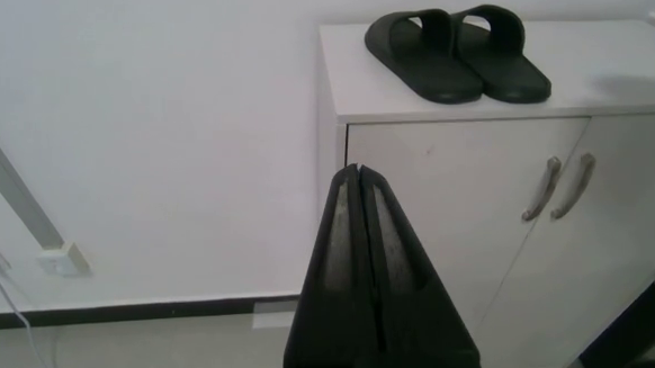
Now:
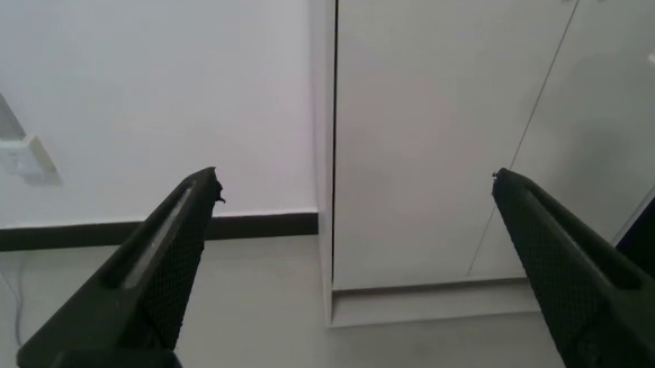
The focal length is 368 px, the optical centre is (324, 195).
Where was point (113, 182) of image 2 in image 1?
[138, 274]
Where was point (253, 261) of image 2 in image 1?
[262, 335]
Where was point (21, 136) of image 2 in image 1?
[61, 244]
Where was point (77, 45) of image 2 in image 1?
[112, 181]
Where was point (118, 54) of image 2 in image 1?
[148, 186]
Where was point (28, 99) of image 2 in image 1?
[67, 219]
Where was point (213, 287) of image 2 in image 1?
[227, 362]
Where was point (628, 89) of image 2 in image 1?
[577, 265]
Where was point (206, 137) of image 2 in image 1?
[222, 242]
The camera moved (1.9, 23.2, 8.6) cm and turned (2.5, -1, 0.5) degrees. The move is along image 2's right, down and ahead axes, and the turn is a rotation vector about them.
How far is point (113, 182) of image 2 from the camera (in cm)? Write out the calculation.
Same point in image 1: (138, 274)
Lens distortion: small
With the camera's turn undone = (138, 274) rotated by (-2.5, 1, -0.5) degrees = (145, 292)
Parallax in y = 292 - 182 = 110 px
Pixels from centre = 292 - 195 = 97 px
Depth = (focal length * move down - pixels from centre * move ahead) / parallax = (368 * 23.2 - 97 * 8.6) / 110 = (8537.6 - 834.2) / 110 = 7703.4 / 110 = 70.0 cm
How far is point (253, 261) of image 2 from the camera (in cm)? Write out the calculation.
Same point in image 1: (262, 335)
Lens distortion: small
With the camera's turn undone = (262, 335) rotated by (-2.5, 1, -0.5) degrees = (269, 354)
Parallax in y = 354 - 261 = 93 px
Pixels from centre = 354 - 195 = 159 px
Depth = (focal length * move down - pixels from centre * move ahead) / parallax = (368 * 23.2 - 159 * 8.6) / 93 = (8537.6 - 1367.4) / 93 = 7170.2 / 93 = 77.1 cm
